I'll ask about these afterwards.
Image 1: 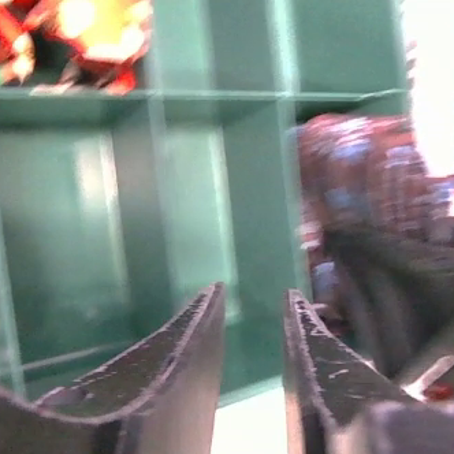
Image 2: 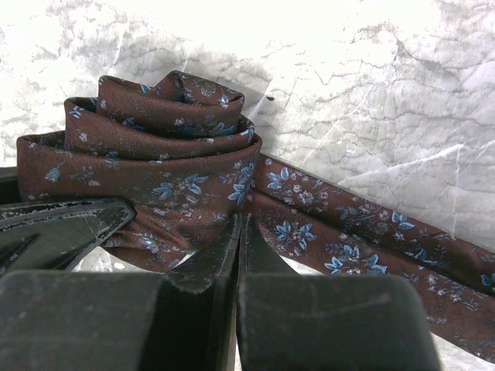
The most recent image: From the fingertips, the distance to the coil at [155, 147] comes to 0.06 m.
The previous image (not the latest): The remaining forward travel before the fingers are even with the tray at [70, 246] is 0.07 m.
